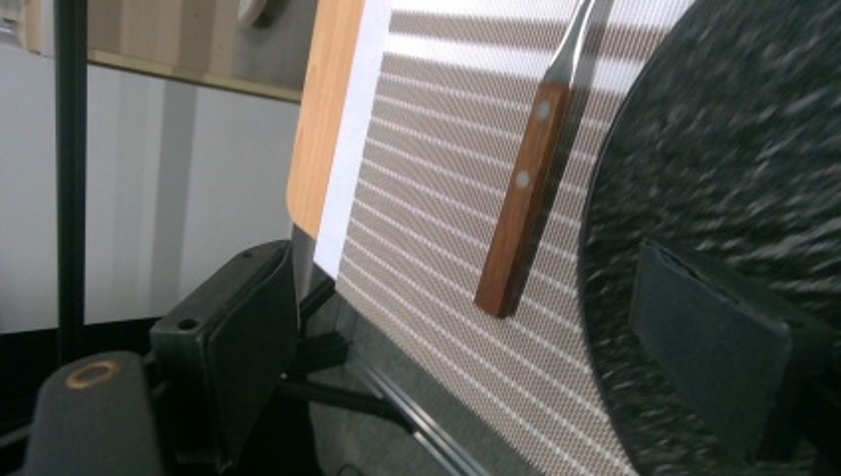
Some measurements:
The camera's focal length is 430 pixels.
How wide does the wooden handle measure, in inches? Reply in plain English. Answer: Looks like 0.6in.
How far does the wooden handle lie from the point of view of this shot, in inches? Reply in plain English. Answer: The camera is 7.2in from the wooden handle.
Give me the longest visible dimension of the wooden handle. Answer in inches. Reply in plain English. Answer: 3.8in or so.
